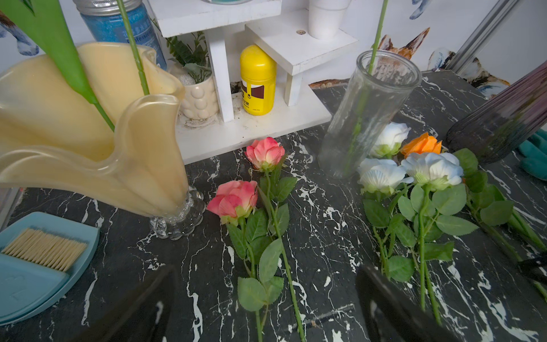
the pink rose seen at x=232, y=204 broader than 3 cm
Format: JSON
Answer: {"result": true}
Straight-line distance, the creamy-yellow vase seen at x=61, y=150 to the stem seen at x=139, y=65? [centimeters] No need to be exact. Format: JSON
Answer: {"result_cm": 10}
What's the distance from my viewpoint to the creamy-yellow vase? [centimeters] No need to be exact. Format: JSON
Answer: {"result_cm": 11}
